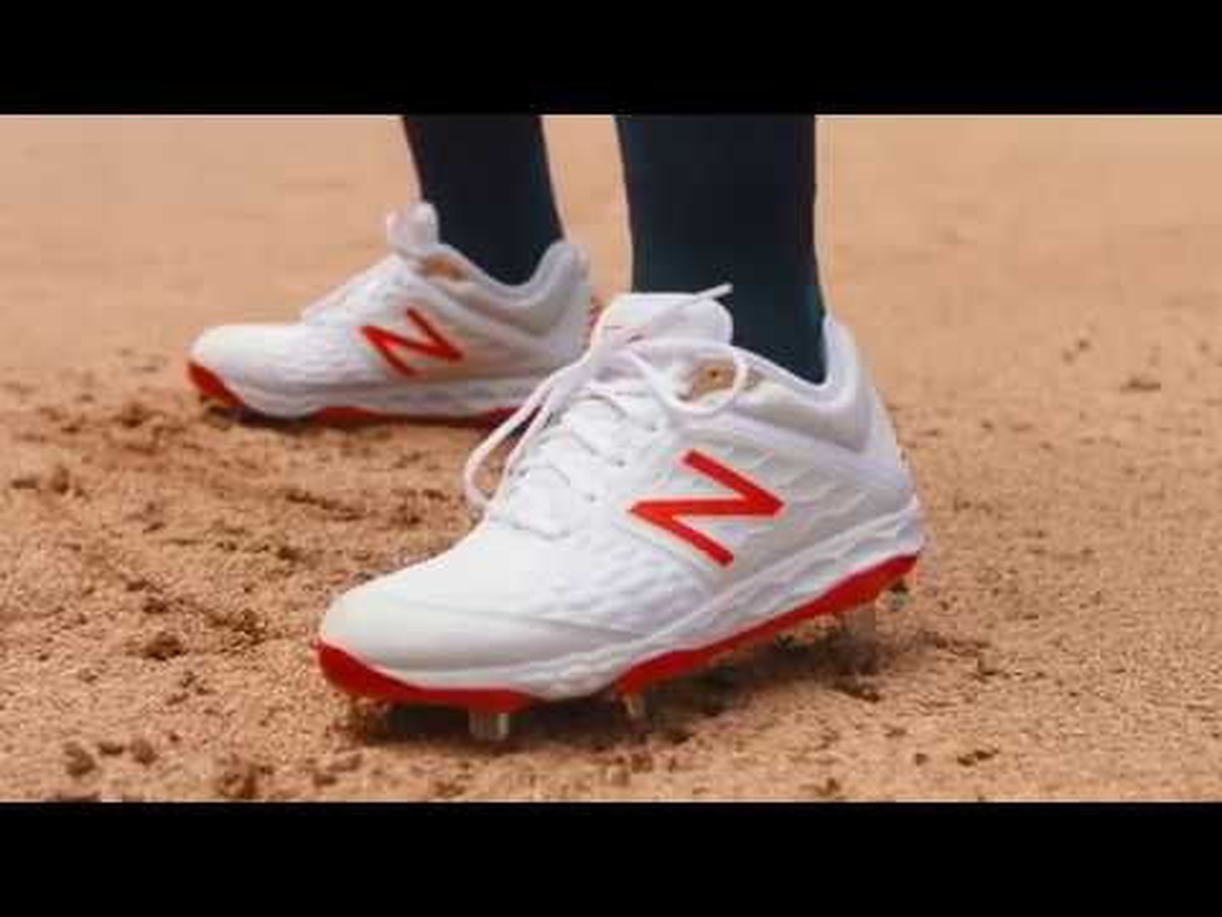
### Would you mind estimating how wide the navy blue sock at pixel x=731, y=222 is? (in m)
0.097 m

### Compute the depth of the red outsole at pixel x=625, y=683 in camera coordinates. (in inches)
43.7 in

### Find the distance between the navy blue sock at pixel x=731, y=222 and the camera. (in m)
1.197 m

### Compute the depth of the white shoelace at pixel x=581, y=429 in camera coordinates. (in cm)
117.0 cm

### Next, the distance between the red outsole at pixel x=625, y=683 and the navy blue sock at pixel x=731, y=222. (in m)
0.228 m

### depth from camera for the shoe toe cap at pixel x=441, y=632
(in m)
1.084 m

